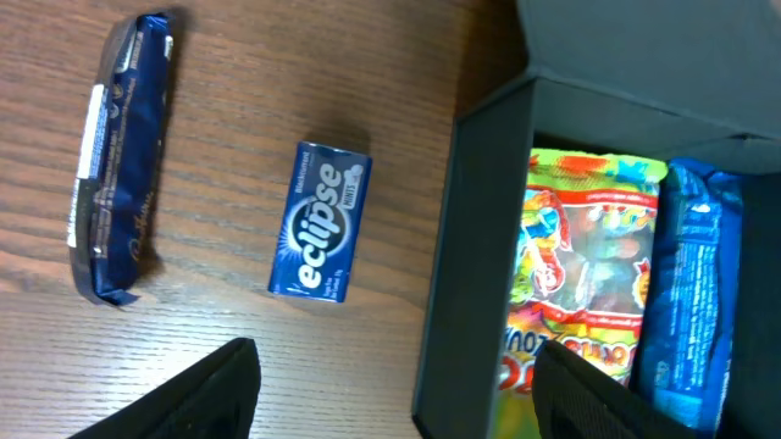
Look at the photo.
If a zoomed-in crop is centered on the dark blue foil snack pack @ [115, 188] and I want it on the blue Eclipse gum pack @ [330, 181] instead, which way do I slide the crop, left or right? Right.
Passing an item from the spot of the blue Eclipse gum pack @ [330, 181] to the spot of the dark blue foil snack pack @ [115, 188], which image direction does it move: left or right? Left.
